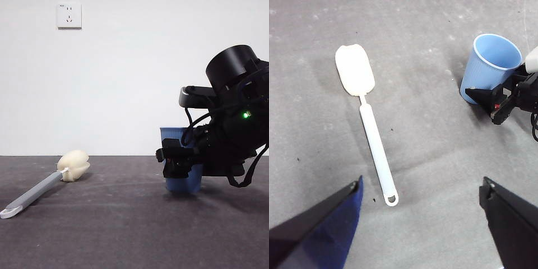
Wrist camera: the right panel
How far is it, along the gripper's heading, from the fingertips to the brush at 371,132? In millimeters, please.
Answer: about 261 mm
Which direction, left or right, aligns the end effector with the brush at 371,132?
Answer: left
